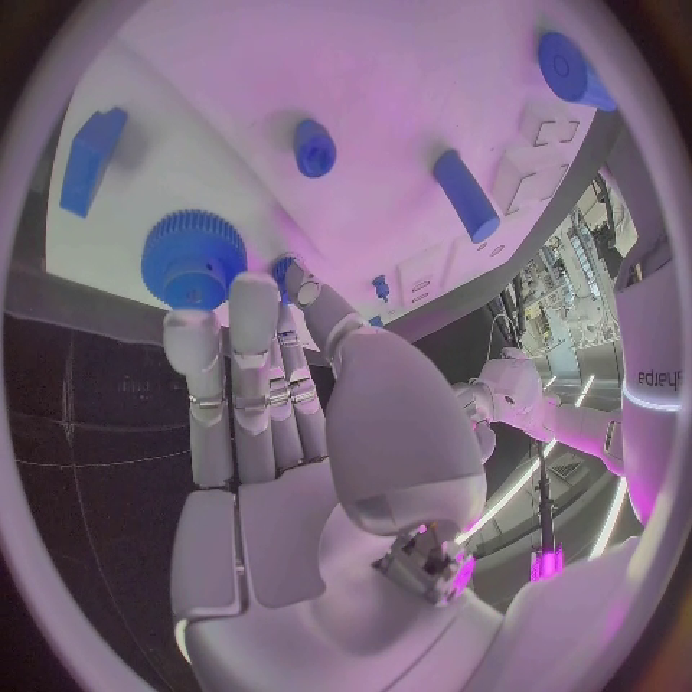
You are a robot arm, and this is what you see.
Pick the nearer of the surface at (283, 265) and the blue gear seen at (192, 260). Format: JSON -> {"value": "blue gear seen at (192, 260)"}
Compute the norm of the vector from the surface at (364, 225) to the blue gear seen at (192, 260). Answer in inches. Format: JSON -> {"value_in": 3.9}
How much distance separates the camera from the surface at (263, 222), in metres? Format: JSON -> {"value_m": 0.097}
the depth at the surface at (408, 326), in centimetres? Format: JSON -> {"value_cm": 45.3}
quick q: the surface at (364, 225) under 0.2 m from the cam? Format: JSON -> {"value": true}
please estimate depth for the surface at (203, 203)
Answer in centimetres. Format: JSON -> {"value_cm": 7.1}
